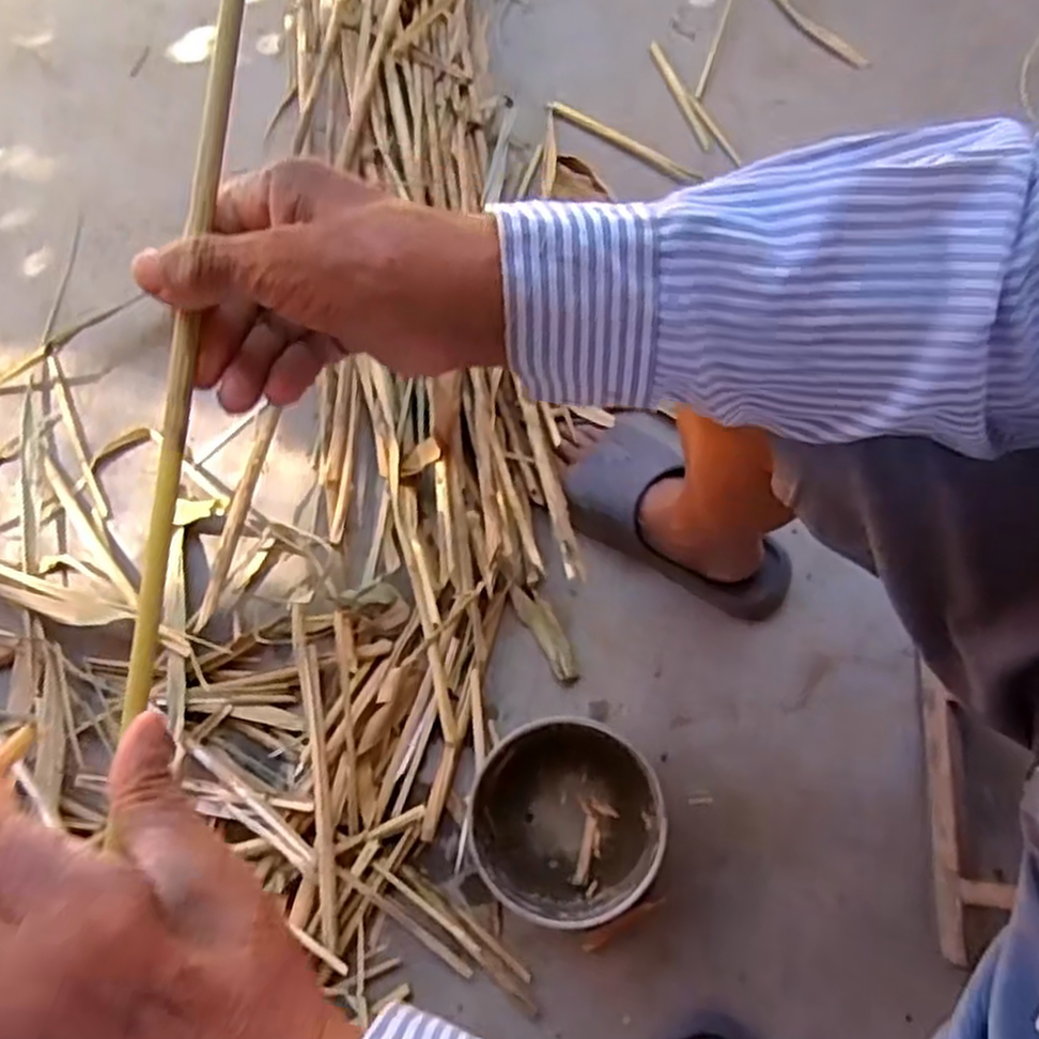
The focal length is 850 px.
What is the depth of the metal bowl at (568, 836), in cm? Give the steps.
Opposite edges: (568, 717), (568, 929)
Real span ≈ 18.3 cm
Span in the image = 929 - 717 = 212 px
Distance = focal length * real span / span in the image = 850 * 18.3 / 212 = 73.4 cm
